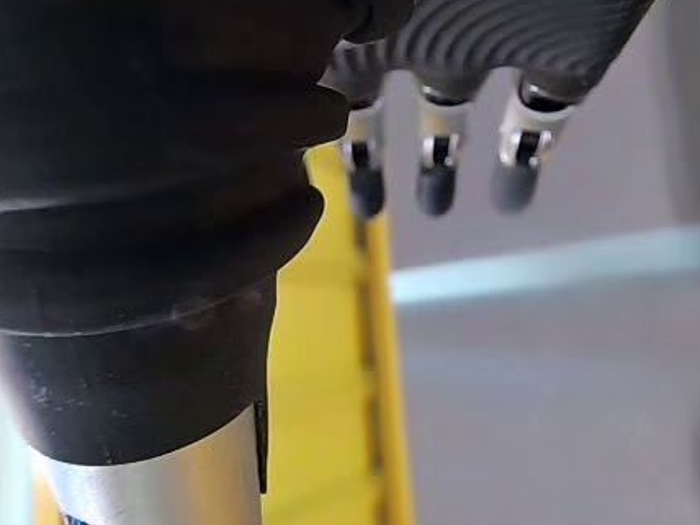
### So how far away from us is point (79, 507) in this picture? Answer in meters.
about 0.081 meters

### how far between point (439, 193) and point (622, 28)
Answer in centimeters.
about 10.6 centimeters

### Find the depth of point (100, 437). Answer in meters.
about 0.074 meters

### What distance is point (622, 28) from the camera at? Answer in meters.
about 0.096 meters

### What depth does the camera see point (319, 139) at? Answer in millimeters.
about 72 millimeters

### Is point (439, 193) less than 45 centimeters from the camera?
yes

